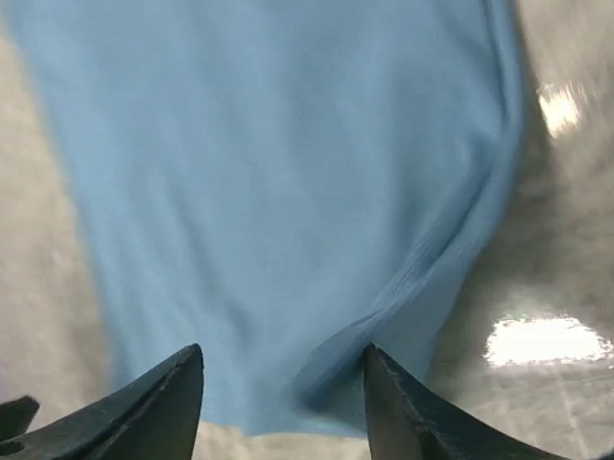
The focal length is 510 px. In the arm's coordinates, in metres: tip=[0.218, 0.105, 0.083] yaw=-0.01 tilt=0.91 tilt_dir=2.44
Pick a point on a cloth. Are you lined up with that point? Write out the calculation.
Cloth: pixel (290, 159)
Spot straight below the gripper: (422, 297)
Gap right in the picture ≈ -0.072 m
Gap up in the picture ≈ 0.048 m
Picture right, in the arm's axes = (cos(yaw), sin(yaw)) = (cos(-0.01), sin(-0.01)) = (1.000, -0.010)
Picture up, in the arm's axes = (-sin(yaw), cos(yaw)) = (0.010, 1.000)
Move = gap right * picture right + gap up * picture up = -0.072 * (1.000, -0.010) + 0.048 * (0.010, 1.000) = (-0.072, 0.049) m
New position = tip + move = (0.218, 0.105) + (-0.072, 0.049) = (0.146, 0.154) m
Distance to move = sqrt((-0.072)^2 + 0.049^2) = 0.087 m
Lined up (within 0.02 m)? 0.087 >= 0.02, so no
